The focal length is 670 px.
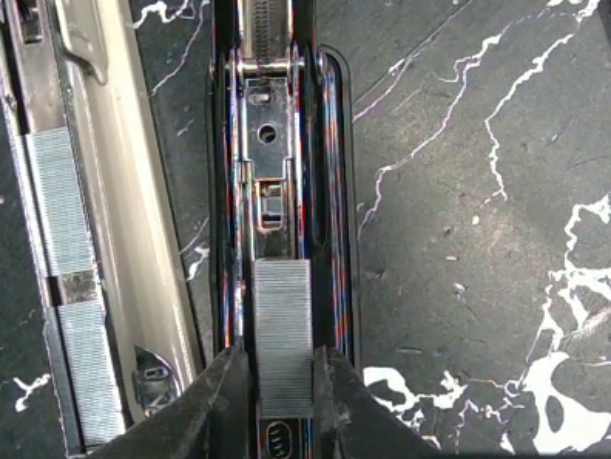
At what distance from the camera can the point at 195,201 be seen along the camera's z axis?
0.184m

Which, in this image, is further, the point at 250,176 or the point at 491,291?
the point at 491,291

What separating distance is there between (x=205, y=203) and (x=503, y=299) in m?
0.084

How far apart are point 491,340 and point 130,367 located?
0.308 ft

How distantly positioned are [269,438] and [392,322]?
1.90 inches

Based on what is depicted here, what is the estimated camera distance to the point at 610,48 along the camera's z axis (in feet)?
0.560

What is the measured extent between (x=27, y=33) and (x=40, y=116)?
0.019 metres

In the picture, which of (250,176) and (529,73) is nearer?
(250,176)

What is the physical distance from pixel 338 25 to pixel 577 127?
67 mm

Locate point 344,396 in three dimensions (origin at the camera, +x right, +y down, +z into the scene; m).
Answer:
(0.007, 0.028, 0.109)

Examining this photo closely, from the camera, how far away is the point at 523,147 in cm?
17.4

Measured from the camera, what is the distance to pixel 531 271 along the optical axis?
175 millimetres

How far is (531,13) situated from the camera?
172 mm

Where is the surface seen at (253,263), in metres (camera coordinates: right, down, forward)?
(-0.011, 0.008, 0.148)

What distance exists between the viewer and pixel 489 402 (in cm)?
17.7

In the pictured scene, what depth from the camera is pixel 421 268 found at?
178mm

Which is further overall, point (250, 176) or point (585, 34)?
point (585, 34)

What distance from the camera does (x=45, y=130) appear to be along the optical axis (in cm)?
15.9

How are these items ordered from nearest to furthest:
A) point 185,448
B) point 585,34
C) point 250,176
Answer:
point 185,448
point 250,176
point 585,34

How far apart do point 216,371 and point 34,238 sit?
63 mm

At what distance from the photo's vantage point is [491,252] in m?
0.176

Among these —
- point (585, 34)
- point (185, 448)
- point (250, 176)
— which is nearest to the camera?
point (185, 448)

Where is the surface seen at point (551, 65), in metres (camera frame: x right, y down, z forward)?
(0.063, -0.041, 0.172)
